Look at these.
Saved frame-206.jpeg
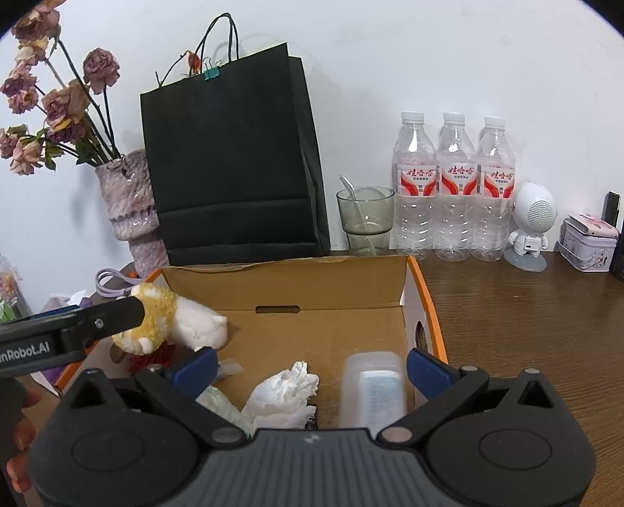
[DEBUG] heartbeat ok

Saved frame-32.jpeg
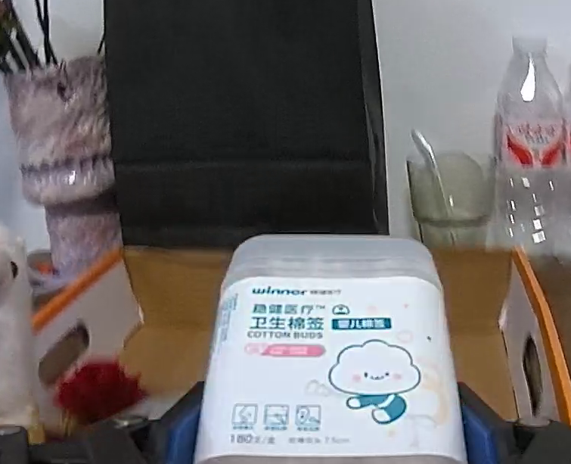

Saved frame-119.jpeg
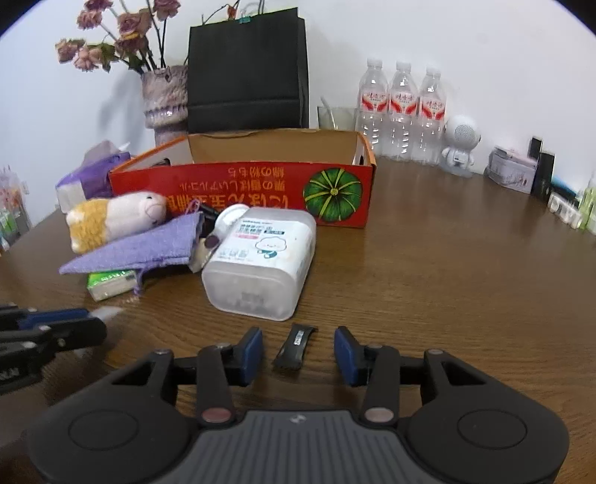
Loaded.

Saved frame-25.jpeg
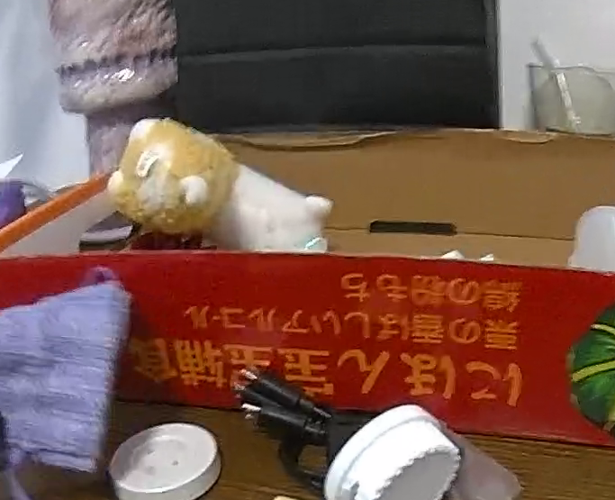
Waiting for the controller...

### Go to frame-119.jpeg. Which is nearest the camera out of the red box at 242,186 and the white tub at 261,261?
the white tub

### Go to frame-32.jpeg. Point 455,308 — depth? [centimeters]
roughly 41.2 cm

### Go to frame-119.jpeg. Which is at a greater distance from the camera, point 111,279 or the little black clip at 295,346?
point 111,279

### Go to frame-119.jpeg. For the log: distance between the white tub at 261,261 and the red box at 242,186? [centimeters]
roughly 13.5 cm

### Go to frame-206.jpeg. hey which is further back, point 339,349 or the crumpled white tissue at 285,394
point 339,349

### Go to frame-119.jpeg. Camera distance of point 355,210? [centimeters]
roughly 27.4 cm

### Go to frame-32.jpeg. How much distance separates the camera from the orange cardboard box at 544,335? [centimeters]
roughly 28.3 cm

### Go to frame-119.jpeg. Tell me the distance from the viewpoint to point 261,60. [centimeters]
roughly 42.1 cm

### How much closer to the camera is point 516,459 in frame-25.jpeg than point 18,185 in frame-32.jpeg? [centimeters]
51.2 cm

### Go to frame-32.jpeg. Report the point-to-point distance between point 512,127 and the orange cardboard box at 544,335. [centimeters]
roughly 24.8 cm

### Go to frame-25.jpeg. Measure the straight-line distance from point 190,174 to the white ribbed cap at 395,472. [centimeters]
roughly 19.6 cm

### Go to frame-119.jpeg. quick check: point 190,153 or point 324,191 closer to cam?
point 324,191

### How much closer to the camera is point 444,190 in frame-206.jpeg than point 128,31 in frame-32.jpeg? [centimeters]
12.3 cm

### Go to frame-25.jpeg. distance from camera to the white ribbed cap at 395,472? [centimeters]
roughly 17.3 cm

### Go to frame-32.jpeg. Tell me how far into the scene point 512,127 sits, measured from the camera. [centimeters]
roughly 47.0 cm

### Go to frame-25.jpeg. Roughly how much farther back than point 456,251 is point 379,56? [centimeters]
roughly 8.5 cm

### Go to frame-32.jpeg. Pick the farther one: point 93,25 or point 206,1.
point 93,25

